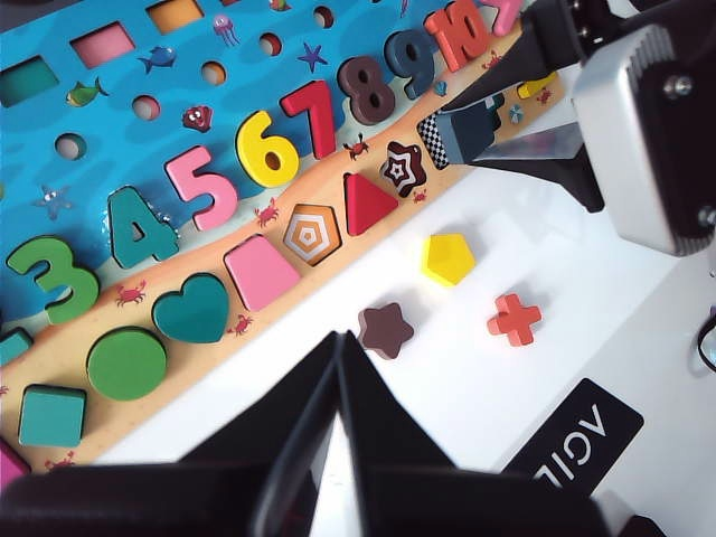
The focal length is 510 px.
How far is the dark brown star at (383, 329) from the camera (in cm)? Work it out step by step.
Physical size ≈ 2.6 cm
Endpoints: (371, 309), (398, 354)
Size in pixels = √((398 - 371)² + (354 - 309)²) = 52 px
Depth = focal length · physical size / size in pixels = 510 · 2.6 / 52 = 25.5 cm
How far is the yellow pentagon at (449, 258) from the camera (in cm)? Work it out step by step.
Physical size ≈ 2.8 cm
Endpoints: (449, 234), (449, 285)
Size in pixels = 285 - 234 = 51 px
Depth = focal length · physical size / size in pixels = 510 · 2.8 / 51 = 28.0 cm
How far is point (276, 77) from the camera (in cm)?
23.3
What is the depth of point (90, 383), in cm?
19.9
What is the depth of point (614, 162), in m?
0.16
